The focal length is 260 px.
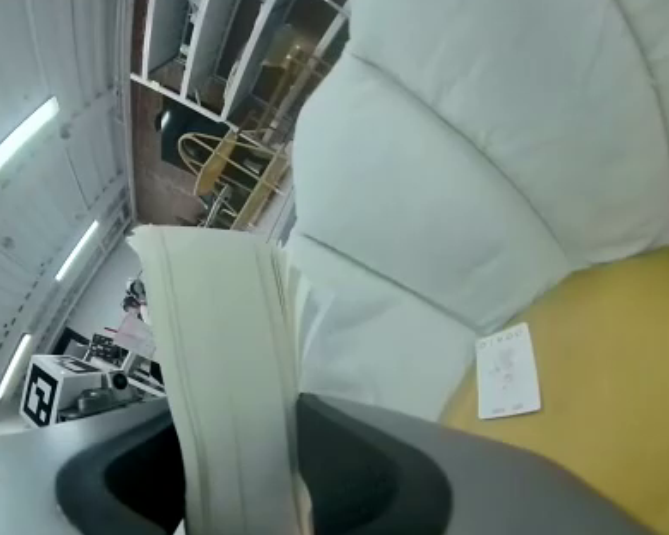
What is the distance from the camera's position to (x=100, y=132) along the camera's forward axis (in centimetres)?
218.1

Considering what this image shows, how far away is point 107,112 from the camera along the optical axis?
2.10 m

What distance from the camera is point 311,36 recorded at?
1.45 m

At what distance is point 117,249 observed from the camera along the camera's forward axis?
3.82 metres

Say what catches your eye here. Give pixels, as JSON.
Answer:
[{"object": "white tag", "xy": [506, 371]}]
